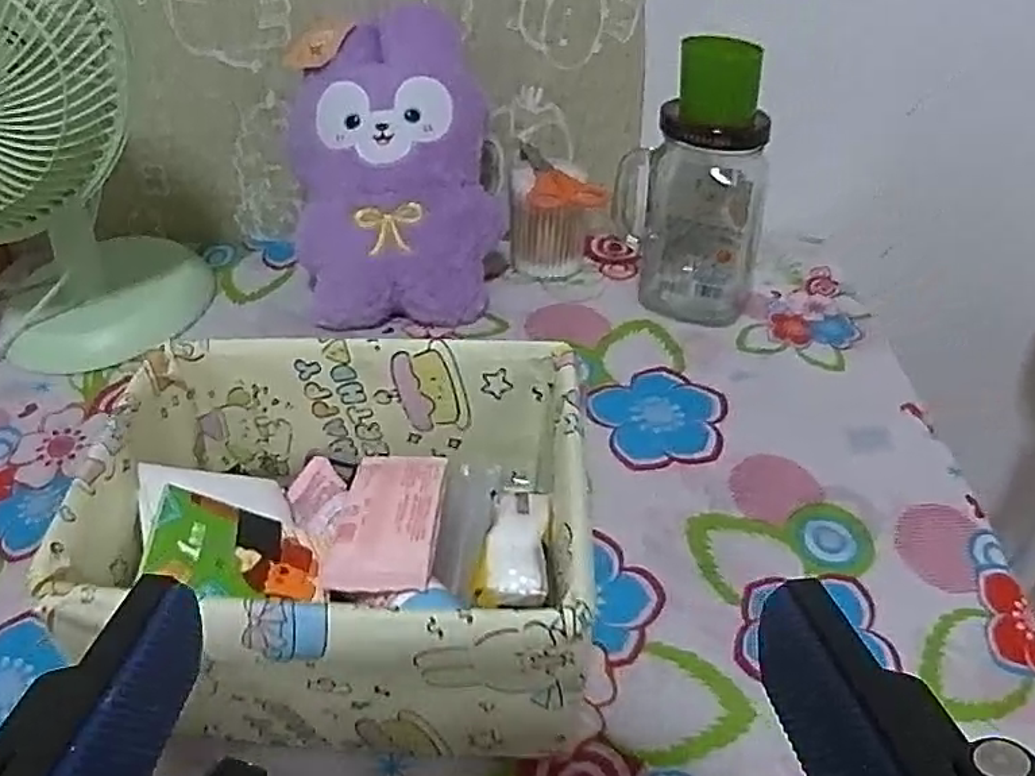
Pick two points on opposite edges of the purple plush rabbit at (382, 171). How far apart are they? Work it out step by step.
Actual size ≈ 12.7 cm
Endpoints: (297, 180), (482, 162)
Apparent size = √((482 − 297)² + (180 − 162)²) = 186 px
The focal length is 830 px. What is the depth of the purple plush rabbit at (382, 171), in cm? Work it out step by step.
Distance from the camera = focal length × actual size / apparent size = 830 × 12.7 / 186 = 56.7 cm
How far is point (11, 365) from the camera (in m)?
0.54
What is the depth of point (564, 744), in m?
0.29
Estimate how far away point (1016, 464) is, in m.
0.83
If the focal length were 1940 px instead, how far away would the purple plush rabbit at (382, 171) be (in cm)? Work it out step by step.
Distance from the camera = focal length × actual size / apparent size = 1940 × 12.7 / 186 = 132.5 cm
